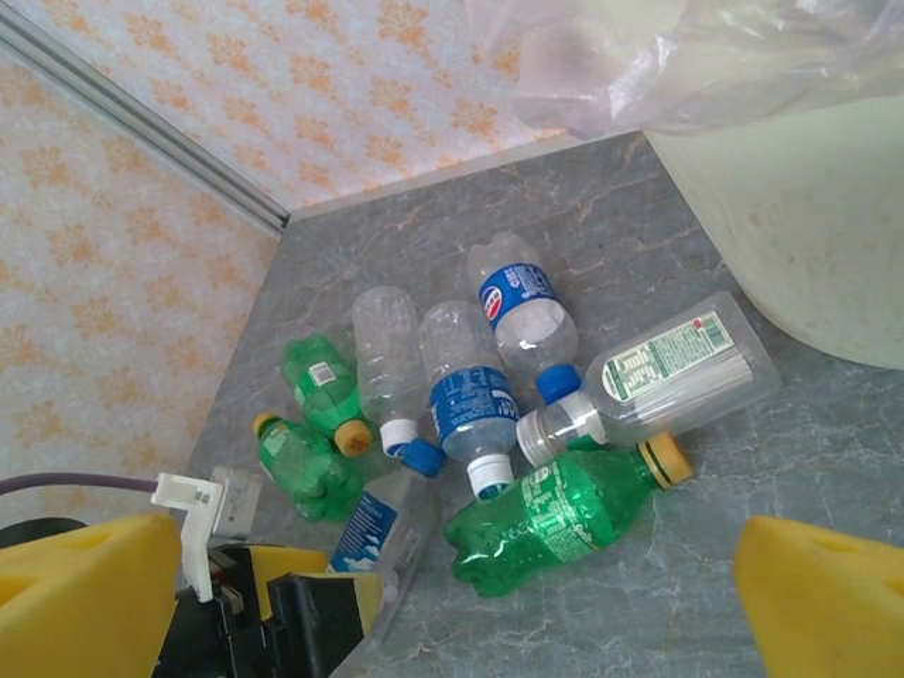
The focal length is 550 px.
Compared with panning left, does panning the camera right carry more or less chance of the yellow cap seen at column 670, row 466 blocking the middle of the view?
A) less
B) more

B

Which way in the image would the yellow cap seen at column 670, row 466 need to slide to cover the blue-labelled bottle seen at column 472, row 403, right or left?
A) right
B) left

B

